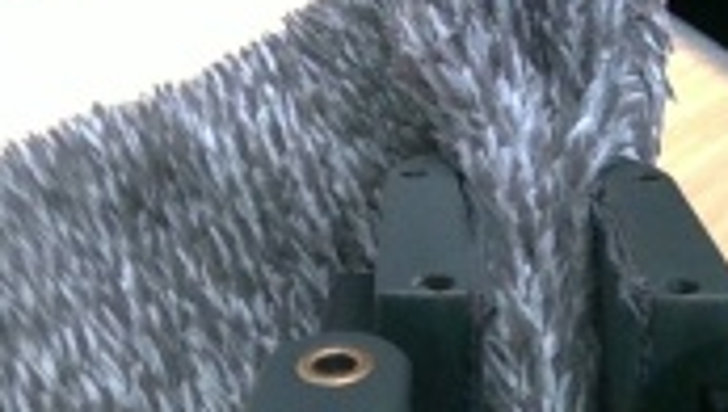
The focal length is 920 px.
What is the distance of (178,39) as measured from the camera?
0.391 metres

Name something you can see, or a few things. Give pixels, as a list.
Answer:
- grey fleece cloth [208,245]

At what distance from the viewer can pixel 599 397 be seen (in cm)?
9.4

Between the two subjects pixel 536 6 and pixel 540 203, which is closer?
pixel 540 203

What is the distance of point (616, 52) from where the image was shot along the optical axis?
12.4cm

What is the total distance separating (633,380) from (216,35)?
1.101 feet

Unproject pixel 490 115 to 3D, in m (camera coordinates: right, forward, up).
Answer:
(0.017, 0.120, 0.012)

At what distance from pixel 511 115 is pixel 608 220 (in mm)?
26

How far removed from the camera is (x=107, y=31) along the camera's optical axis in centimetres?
38.5

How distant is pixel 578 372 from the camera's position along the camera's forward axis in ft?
0.312

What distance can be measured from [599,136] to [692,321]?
40 millimetres

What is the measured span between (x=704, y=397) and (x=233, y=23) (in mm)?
349

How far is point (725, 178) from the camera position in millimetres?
392

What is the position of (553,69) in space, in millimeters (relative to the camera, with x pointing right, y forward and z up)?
(27, 126, 19)

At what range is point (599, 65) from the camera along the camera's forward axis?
0.124 meters

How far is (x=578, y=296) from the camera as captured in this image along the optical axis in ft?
0.325
